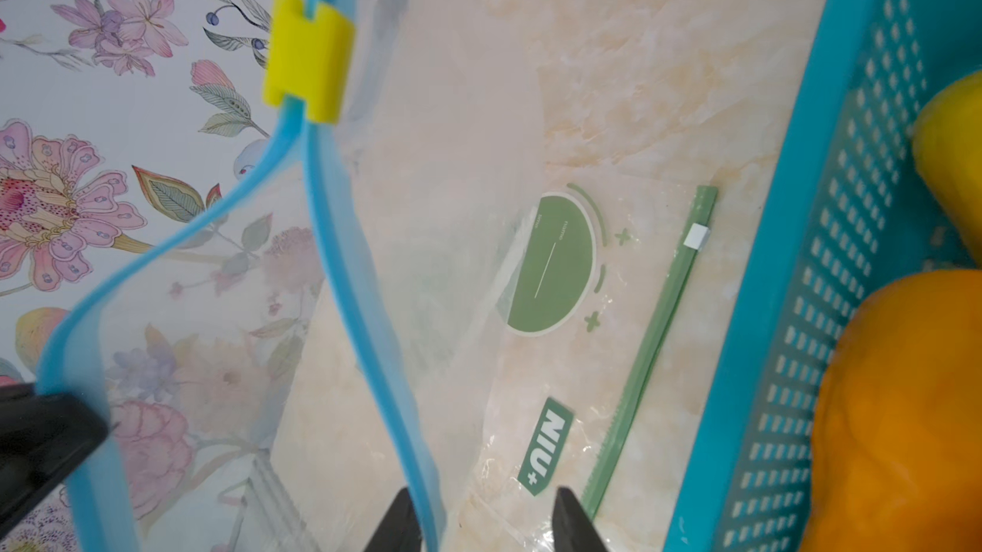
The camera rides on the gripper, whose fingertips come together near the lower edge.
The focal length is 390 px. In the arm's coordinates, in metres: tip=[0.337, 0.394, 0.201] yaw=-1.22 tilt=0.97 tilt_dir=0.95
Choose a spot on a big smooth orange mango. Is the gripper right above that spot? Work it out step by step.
Big smooth orange mango: at (940, 419)
Spot straight below the gripper: (694, 459)
Offset right in the picture ≈ 0.094 m
Offset up in the picture ≈ 0.021 m
Picture right, in the arm's axes = (cos(yaw), sin(yaw)) = (cos(-1.22), sin(-1.22)) = (0.344, -0.939)
Picture up, in the arm's axes = (-sin(yaw), cos(yaw)) = (0.939, 0.344)
Move = offset right × picture right + offset up × picture up = 0.094 × (0.344, -0.939) + 0.021 × (0.939, 0.344) = (0.052, -0.081) m
New position = tip + move = (0.337, 0.394) + (0.052, -0.081) = (0.389, 0.313) m
Distance to move = √(0.052² + (-0.081)²) = 0.096 m
Lined up (within 0.02 m)? 0.096 ≥ 0.02, so no
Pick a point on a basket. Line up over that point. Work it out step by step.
Basket: at (924, 19)
Spot straight below the gripper: (694, 459)
Offset right in the picture ≈ 0.123 m
Offset up in the picture ≈ 0.168 m
Picture right, in the arm's axes = (cos(yaw), sin(yaw)) = (cos(-1.22), sin(-1.22)) = (0.344, -0.939)
Picture up, in the arm's axes = (-sin(yaw), cos(yaw)) = (0.939, 0.344)
Move = offset right × picture right + offset up × picture up = 0.123 × (0.344, -0.939) + 0.168 × (0.939, 0.344) = (0.200, -0.058) m
New position = tip + move = (0.337, 0.394) + (0.200, -0.058) = (0.537, 0.336) m
Distance to move = √(0.200² + (-0.058)²) = 0.208 m
Lined up to begin with (within 0.02 m)? 0.208 ≥ 0.02, so no
